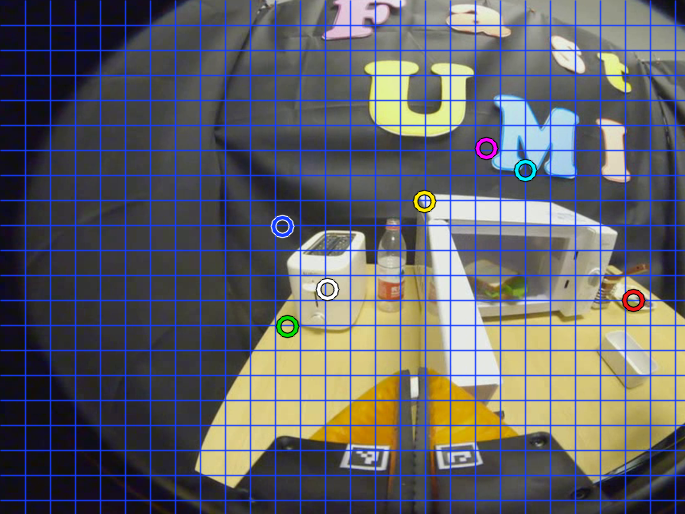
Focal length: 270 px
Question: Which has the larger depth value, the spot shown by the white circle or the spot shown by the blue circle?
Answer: the spot shown by the blue circle

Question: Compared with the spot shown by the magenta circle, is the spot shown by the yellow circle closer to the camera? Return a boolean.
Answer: true

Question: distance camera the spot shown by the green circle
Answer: 0.568 meters

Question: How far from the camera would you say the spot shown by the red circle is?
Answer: 0.422 meters

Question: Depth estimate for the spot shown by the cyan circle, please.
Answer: 0.675 meters

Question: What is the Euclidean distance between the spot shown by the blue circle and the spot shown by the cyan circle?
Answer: 0.835 meters

